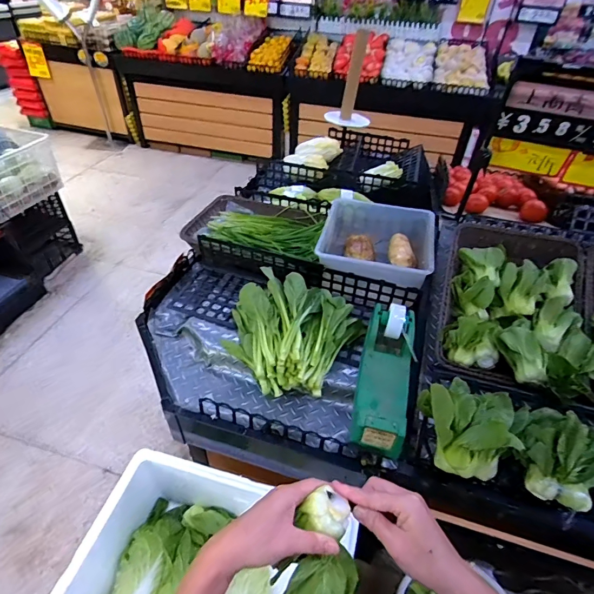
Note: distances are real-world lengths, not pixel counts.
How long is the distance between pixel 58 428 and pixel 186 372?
3.607ft

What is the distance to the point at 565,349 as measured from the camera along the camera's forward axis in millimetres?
819

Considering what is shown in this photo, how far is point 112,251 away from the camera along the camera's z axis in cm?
255.6

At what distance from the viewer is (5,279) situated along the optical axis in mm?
2197

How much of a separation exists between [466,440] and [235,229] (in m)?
0.867

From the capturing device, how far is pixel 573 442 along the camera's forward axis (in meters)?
0.662

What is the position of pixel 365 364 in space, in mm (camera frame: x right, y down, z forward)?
(154, 153, 870)

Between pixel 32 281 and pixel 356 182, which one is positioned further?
pixel 32 281

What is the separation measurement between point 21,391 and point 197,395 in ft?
4.489

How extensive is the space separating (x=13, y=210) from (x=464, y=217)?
209.8 centimetres

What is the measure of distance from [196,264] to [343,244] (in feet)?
1.533

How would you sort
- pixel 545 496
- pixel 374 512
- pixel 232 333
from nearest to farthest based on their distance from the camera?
pixel 374 512, pixel 545 496, pixel 232 333

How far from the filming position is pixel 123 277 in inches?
92.14

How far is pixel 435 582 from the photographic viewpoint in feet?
1.206

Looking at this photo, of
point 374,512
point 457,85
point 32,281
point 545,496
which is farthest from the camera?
point 457,85

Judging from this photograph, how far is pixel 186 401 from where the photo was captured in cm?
88.0

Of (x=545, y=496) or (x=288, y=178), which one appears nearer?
(x=545, y=496)

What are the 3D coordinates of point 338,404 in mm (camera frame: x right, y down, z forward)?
(96, 247, 890)

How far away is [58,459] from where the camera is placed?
1574mm

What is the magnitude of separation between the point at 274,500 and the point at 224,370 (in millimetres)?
563

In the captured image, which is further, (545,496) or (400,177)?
(400,177)

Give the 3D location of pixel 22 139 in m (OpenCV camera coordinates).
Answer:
(-1.566, -0.896, 2.206)

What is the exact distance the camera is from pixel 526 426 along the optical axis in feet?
2.328
